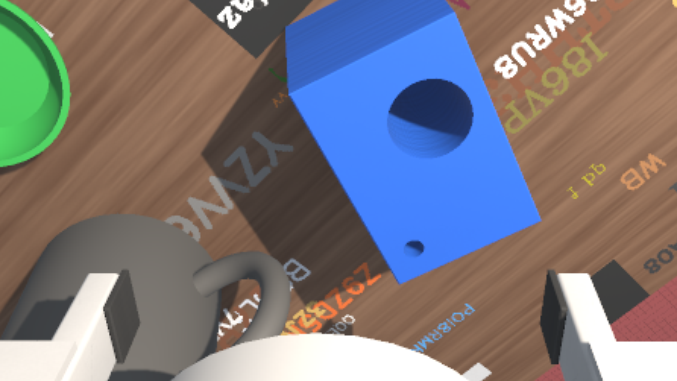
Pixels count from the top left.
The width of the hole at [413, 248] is 0.6 cm.
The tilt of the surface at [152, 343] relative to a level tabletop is 90 degrees.
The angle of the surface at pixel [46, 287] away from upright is 0 degrees.
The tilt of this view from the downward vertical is 30 degrees.
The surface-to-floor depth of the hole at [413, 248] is 0.7 cm.
